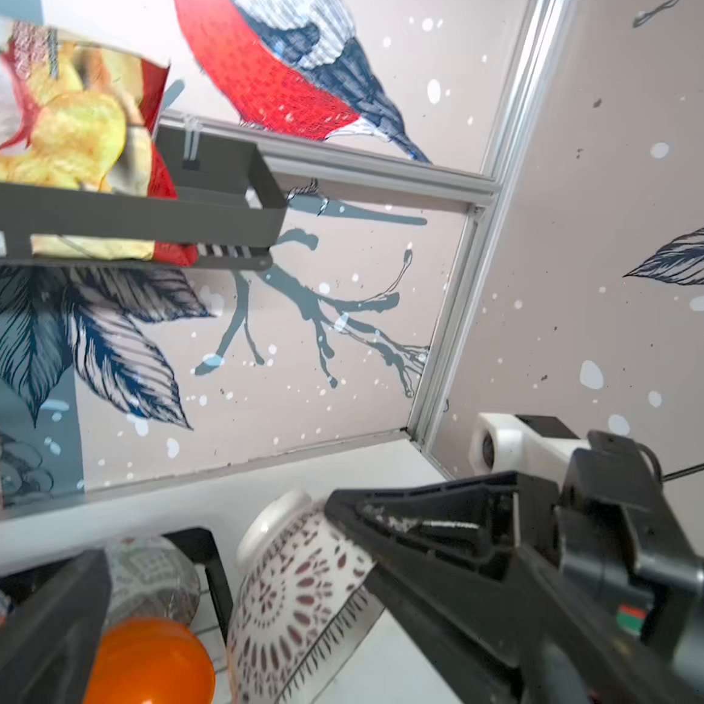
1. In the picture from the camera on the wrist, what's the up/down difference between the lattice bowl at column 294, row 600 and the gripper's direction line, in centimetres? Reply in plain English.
Looks like 6.0 centimetres down.
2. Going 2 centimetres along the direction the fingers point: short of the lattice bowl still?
Yep
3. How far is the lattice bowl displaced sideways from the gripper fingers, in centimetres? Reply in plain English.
I'd say 0.2 centimetres left.
